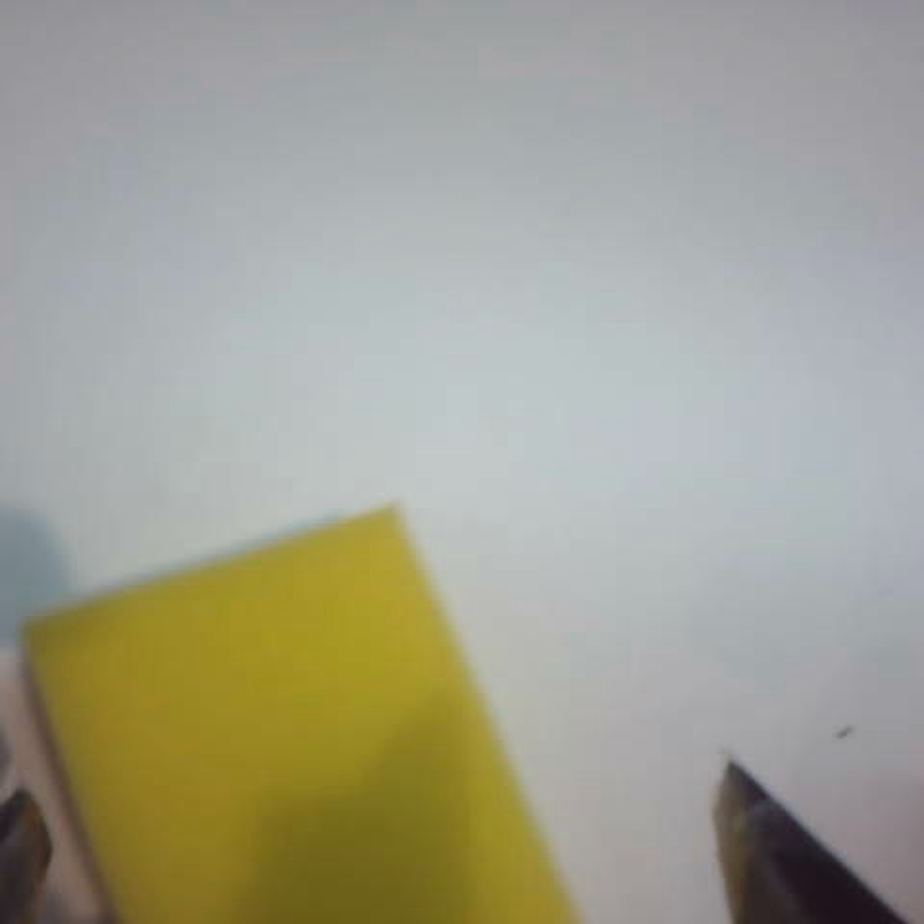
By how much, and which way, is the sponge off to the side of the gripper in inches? Left by 0.9 in
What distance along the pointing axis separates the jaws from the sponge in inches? 1.8 in
